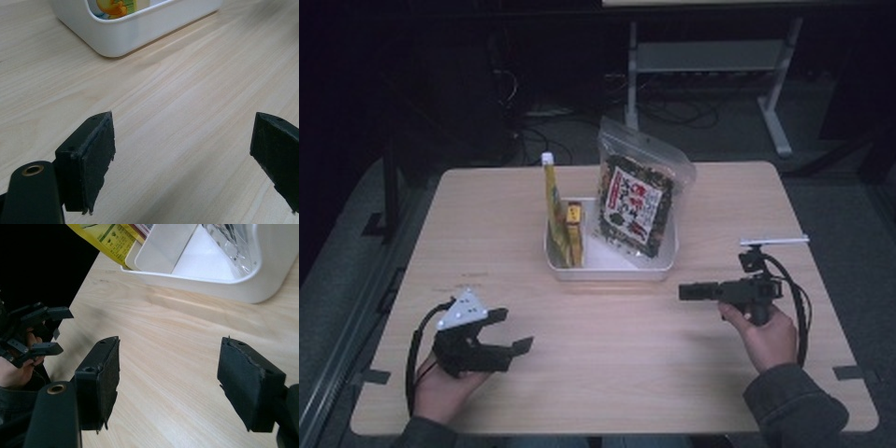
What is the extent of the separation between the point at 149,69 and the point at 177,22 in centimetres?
7.7

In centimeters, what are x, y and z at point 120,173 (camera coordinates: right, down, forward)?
(-2.1, 4.7, 15.7)

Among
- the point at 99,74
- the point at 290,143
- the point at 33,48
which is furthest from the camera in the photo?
the point at 33,48

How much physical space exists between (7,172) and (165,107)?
135 mm

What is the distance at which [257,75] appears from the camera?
22.6 centimetres

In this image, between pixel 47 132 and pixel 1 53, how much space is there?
0.122 meters

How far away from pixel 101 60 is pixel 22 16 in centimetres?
13.4

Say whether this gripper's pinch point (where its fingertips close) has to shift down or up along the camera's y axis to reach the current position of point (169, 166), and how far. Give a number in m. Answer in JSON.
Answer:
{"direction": "down", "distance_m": 0.036}

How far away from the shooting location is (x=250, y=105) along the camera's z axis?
200 millimetres

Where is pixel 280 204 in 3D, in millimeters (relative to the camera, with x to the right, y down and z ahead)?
(100, 71, 145)

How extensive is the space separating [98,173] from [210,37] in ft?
0.798

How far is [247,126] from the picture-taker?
0.185 metres

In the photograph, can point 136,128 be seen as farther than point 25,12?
No

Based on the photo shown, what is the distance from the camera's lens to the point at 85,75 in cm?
21.6

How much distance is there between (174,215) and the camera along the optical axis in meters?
0.141

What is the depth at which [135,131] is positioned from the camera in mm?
179

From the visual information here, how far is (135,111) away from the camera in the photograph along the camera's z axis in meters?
0.191

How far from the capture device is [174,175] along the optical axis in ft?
0.516

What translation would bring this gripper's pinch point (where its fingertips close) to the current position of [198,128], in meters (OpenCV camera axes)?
(0.026, 0.007, 0.070)

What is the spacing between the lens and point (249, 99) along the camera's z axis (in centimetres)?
20.5

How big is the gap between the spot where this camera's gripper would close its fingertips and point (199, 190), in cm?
6.8

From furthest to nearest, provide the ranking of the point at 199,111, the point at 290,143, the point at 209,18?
the point at 209,18
the point at 199,111
the point at 290,143

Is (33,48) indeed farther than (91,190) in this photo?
Yes

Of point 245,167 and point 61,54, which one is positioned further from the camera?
point 61,54

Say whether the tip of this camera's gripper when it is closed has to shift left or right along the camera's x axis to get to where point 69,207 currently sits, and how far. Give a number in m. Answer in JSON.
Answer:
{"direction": "left", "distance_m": 0.046}

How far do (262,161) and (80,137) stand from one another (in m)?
0.078

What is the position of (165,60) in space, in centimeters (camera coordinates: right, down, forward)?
(1.9, -6.0, 23.5)
